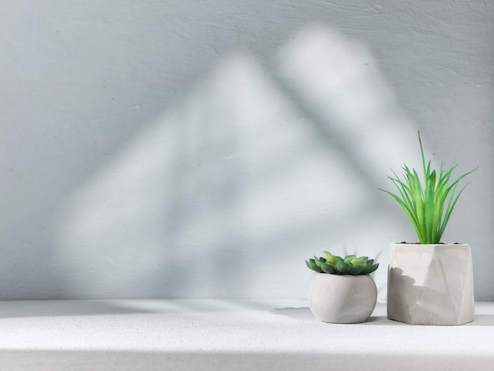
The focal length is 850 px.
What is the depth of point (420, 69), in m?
1.088
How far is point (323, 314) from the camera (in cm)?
90.4
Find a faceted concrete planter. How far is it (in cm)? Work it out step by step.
Pixel: (430, 284)
Edges: (387, 275), (473, 293)
Size in pixels = √((473 − 387)² + (293 − 275)²) = 88 px
Actual size ≈ 9.2 cm
Distance = focal length × actual size / size in pixels = 850 × 9.2 / 88 = 88.9 cm
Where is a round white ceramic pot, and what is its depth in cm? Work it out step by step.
Pixel: (342, 297)
Edges: (308, 295), (376, 299)
Size in pixels = √((376 − 308)² + (299 − 295)²) = 68 px
Actual size ≈ 7.2 cm
Distance = focal length × actual size / size in pixels = 850 × 7.2 / 68 = 90.0 cm
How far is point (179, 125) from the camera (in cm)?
108.2
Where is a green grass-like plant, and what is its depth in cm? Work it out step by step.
Pixel: (427, 198)
Edges: (418, 132), (433, 243)
Size in pixels = √((433 − 418)² + (243 − 132)²) = 112 px
Actual size ≈ 12.1 cm
Distance = focal length × actual size / size in pixels = 850 × 12.1 / 112 = 91.8 cm
